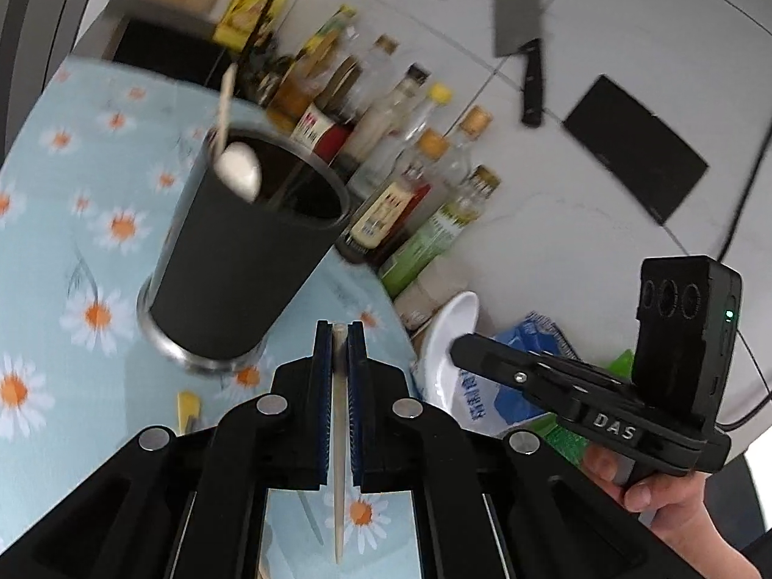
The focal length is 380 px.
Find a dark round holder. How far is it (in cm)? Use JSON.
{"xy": [233, 262], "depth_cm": 21.3}
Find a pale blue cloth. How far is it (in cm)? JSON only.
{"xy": [53, 375], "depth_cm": 19.4}
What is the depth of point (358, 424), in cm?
7.6
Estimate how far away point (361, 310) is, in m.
0.446
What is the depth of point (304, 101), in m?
0.653
